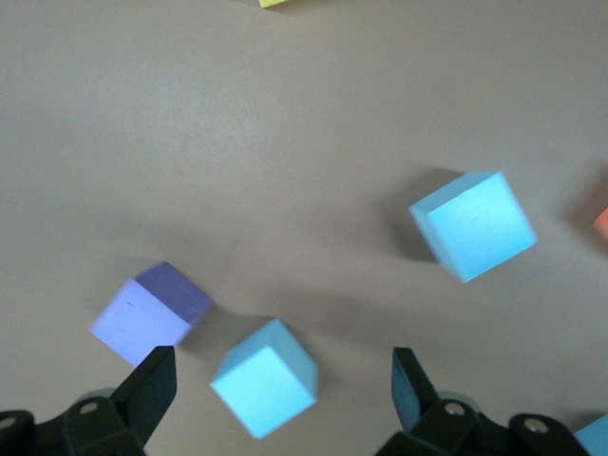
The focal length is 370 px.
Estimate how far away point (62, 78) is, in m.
0.322
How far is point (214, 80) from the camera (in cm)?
31.8
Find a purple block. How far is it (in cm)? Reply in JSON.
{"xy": [153, 313], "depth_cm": 28.9}
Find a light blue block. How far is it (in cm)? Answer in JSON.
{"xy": [264, 380], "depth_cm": 29.5}
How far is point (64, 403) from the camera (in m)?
0.367
